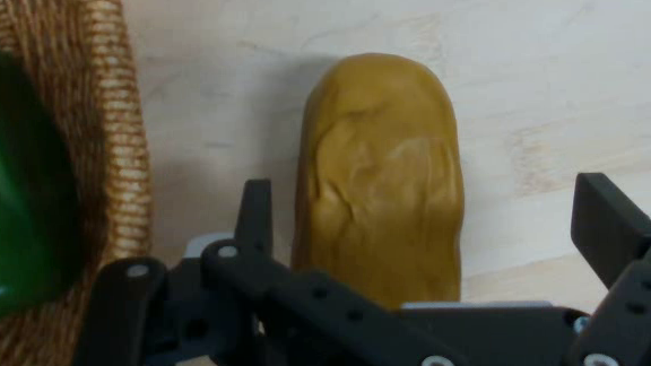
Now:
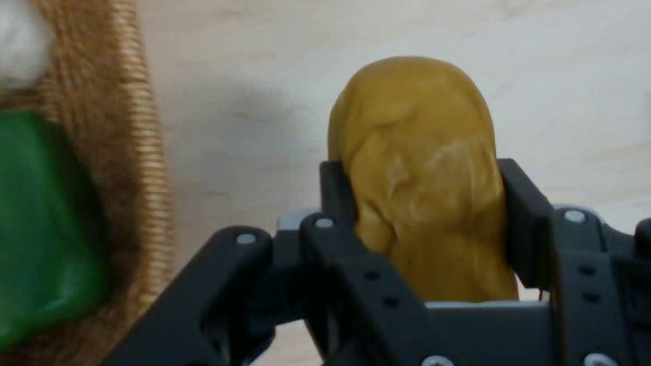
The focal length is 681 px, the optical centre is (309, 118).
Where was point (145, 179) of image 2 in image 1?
[109, 125]
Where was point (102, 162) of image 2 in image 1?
[70, 103]
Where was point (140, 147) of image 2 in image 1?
[104, 81]
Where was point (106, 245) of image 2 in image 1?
[71, 211]
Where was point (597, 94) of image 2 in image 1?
out of view
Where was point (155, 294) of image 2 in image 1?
hidden
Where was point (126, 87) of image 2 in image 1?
out of view
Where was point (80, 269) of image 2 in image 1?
[27, 246]
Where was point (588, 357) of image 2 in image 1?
on the gripper
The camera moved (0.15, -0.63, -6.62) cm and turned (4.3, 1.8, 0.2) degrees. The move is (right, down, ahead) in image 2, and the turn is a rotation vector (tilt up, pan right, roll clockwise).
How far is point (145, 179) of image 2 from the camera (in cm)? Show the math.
Same point in image 1: (109, 125)
Lens distortion: small
Corrected for the turn = (109, 125) rotated by (-4.3, -1.8, -0.2) degrees = (85, 177)
Disparity in x = 85 − 145 = -60 px
Pixels from centre = 85 − 309 = -224 px
Depth = (focal length × move right − pixels from centre × move ahead) / disparity = (681 × 0.15 − (-224) × (-6.62)) / (-60) = (102.15 − 1482.88) / (-60) = -1380.73 / (-60) = 23.0 cm
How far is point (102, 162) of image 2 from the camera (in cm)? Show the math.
Same point in image 1: (70, 103)
Lens distortion: small
Corrected for the turn = (70, 103) rotated by (-4.3, -1.8, -0.2) degrees = (45, 155)
Disparity in x = 45 − 102 = -57 px
Pixels from centre = 45 − 309 = -264 px
Depth = (focal length × move right − pixels from centre × move ahead) / disparity = (681 × 0.15 − (-264) × (-6.62)) / (-57) = (102.15 − 1747.68) / (-57) = -1645.53 / (-57) = 28.9 cm
